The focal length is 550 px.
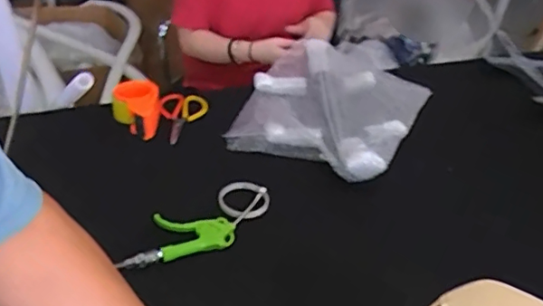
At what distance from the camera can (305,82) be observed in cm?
124.1

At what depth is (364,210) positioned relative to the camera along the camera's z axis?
3.112ft

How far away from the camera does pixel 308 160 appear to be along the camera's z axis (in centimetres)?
103.3

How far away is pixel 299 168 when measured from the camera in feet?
3.351

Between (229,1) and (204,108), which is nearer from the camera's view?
(204,108)

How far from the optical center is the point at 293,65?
4.255ft

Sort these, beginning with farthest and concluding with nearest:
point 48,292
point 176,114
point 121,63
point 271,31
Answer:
point 121,63
point 271,31
point 176,114
point 48,292

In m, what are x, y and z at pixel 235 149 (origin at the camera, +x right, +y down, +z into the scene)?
(-0.068, -0.006, 1.053)

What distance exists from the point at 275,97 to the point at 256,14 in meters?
0.309

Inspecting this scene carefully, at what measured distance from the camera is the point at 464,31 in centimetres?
192.1

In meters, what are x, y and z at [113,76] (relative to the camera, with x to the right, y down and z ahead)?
(-0.520, -0.252, 1.819)

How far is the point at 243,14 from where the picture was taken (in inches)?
55.16

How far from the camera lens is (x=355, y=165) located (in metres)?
0.940

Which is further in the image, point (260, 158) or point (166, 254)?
point (260, 158)

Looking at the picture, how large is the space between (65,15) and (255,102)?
1517mm

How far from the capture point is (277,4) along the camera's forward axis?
1366mm

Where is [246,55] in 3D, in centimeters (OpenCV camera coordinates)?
(-6.2, -24.1, 136.7)

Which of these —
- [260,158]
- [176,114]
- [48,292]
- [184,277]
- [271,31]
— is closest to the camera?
[48,292]

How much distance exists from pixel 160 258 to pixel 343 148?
40.9cm

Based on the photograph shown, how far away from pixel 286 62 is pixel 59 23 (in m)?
1.389

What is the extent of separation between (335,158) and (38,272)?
0.656m

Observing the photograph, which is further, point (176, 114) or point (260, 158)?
point (176, 114)

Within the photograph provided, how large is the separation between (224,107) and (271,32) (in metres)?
0.226
